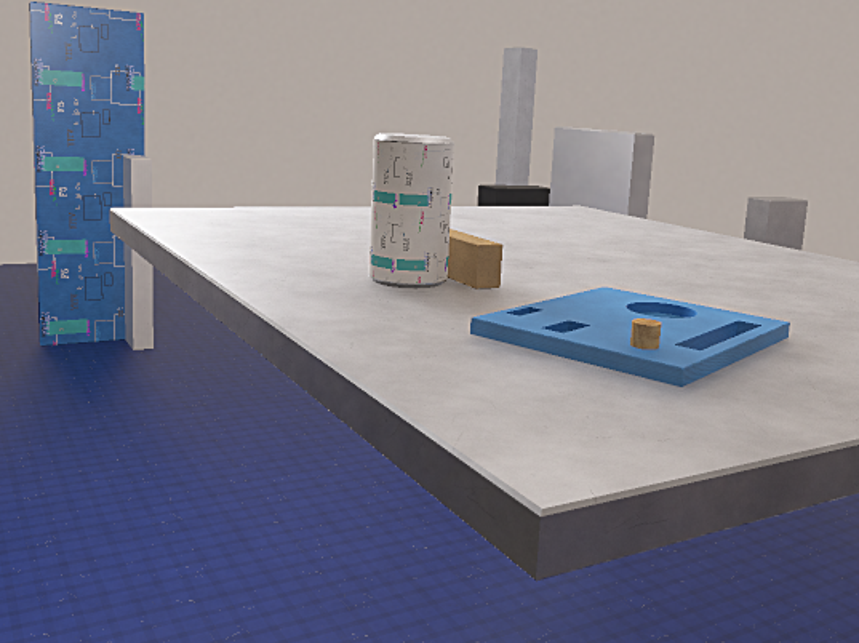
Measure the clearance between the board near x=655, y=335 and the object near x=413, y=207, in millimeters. Approximately 114 millimeters.
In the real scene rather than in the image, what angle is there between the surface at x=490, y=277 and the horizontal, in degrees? Approximately 90 deg.
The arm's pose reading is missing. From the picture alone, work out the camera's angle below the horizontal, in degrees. Approximately 14 deg.
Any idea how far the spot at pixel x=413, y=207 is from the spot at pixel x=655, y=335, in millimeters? Approximately 256 millimeters.
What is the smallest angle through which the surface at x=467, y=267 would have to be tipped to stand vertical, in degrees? Approximately 0 deg.
